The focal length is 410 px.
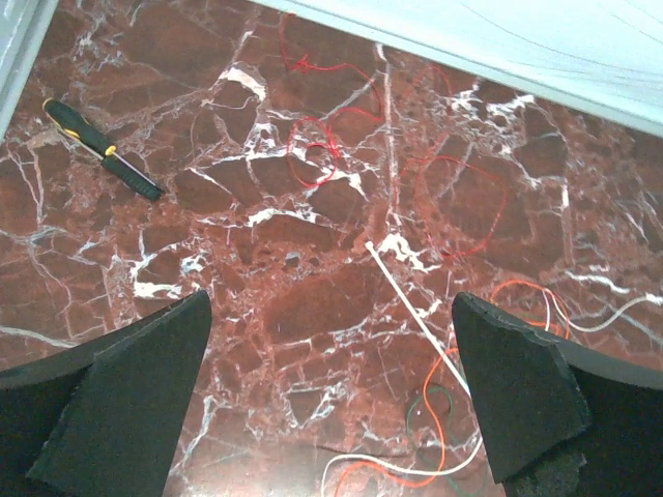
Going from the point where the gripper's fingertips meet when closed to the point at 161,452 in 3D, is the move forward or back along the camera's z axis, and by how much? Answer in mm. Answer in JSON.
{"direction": "back", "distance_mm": 41}

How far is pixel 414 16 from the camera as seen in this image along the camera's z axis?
0.561m

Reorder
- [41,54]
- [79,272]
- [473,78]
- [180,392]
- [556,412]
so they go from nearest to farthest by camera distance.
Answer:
[556,412] → [180,392] → [79,272] → [41,54] → [473,78]

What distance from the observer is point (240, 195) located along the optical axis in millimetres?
497

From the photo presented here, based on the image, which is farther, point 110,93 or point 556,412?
point 110,93

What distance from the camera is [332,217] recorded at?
518mm

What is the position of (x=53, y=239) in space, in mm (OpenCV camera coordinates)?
(-307, -11, 441)

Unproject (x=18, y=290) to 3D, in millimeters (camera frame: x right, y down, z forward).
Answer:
(-333, 43, 424)

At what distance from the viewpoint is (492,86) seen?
0.615m

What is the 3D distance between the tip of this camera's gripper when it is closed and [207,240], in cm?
35.8

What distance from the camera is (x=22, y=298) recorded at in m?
0.423

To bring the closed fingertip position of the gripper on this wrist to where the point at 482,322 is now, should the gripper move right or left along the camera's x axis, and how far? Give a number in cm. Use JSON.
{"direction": "right", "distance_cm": 5.1}

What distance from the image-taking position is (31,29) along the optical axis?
478 millimetres

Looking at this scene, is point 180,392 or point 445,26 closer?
point 180,392

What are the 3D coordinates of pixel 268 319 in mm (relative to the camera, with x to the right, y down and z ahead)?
(-75, 82, 476)

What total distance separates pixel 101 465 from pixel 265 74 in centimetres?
53.2

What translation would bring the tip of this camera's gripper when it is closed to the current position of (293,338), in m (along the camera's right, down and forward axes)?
(-0.040, 0.086, 0.329)

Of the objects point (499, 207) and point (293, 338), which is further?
point (499, 207)

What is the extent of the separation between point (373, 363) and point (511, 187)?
325mm

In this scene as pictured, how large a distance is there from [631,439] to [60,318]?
499mm

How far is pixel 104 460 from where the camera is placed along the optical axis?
8.2 centimetres

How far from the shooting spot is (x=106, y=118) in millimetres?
477

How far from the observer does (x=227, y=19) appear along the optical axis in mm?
536

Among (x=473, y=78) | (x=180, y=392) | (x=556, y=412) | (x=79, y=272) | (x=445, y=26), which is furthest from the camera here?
(x=473, y=78)

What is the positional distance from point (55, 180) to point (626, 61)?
0.768 metres

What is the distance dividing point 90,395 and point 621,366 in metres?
0.104

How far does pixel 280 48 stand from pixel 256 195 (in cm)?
21.2
